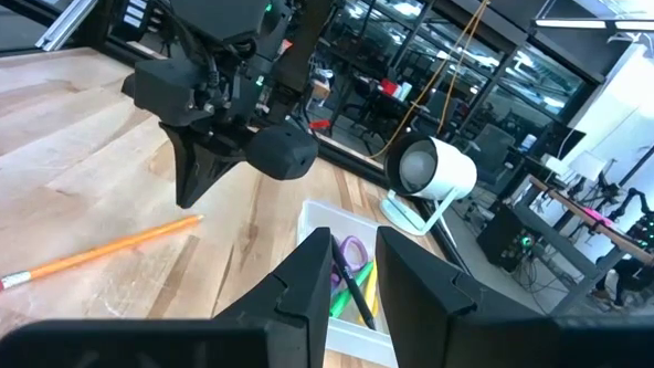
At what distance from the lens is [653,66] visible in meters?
3.834

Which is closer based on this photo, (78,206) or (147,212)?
(78,206)

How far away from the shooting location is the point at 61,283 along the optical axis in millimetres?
246

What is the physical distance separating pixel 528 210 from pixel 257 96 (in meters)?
3.727

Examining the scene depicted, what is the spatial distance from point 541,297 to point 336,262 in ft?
11.365

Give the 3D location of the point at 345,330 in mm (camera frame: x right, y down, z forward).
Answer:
(15, 123, 299)

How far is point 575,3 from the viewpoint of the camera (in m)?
4.107

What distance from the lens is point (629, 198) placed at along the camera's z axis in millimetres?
3265

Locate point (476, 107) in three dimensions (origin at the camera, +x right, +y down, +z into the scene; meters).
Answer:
(1.839, -0.936, 4.386)

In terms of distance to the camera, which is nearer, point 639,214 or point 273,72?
point 273,72

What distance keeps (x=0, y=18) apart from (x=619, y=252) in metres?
3.600

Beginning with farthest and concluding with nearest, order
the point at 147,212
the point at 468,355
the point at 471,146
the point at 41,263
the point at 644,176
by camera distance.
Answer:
the point at 471,146 > the point at 644,176 > the point at 147,212 > the point at 41,263 > the point at 468,355

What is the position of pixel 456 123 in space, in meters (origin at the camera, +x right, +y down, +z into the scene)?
(1.611, -0.753, 4.437)

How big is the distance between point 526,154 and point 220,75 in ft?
12.713

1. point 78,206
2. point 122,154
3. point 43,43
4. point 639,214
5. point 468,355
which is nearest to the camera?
point 468,355

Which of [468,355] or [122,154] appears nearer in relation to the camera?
[468,355]

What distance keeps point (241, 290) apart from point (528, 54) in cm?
499.8

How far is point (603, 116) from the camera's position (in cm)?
375.8

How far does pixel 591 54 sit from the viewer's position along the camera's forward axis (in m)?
4.334

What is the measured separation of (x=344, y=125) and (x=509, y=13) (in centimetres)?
239.4

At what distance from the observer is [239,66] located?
0.941ft

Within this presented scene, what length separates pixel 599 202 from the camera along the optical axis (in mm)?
3294

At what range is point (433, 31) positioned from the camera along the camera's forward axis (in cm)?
421.9
